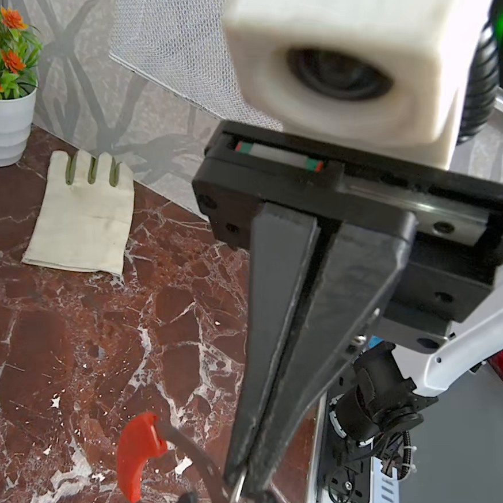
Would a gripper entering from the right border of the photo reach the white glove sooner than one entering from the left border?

no

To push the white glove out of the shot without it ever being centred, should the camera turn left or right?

right

